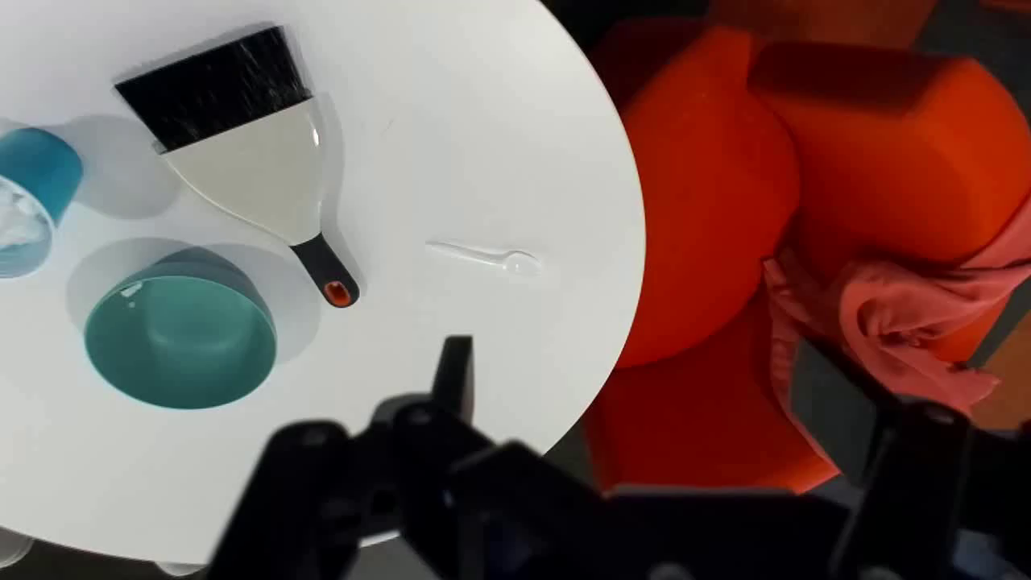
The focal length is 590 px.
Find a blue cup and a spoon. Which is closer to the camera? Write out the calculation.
Blue cup: at (41, 163), depth ≈ 47.8 cm
Spoon: at (517, 263), depth ≈ 71.2 cm
Comparison: 47.8 < 71.2
Answer: blue cup
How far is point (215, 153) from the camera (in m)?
0.537
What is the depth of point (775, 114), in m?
1.042
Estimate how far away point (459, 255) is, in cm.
68.7
